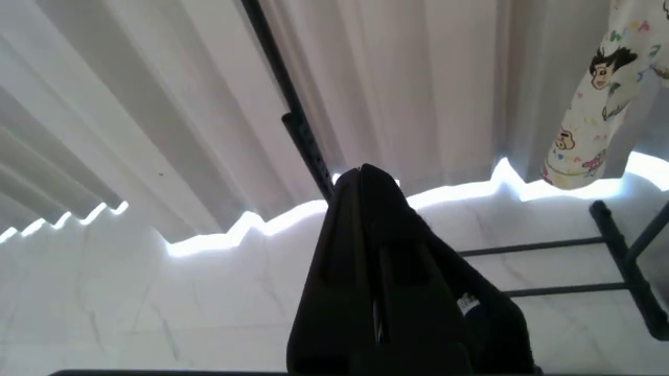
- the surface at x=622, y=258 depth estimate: 94.1cm
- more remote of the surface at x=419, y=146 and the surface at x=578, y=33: the surface at x=419, y=146
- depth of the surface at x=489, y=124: 109.0cm
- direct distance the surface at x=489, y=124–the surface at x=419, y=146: 23.1cm
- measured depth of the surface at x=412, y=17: 88.3cm
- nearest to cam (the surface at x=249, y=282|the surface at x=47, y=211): the surface at x=249, y=282
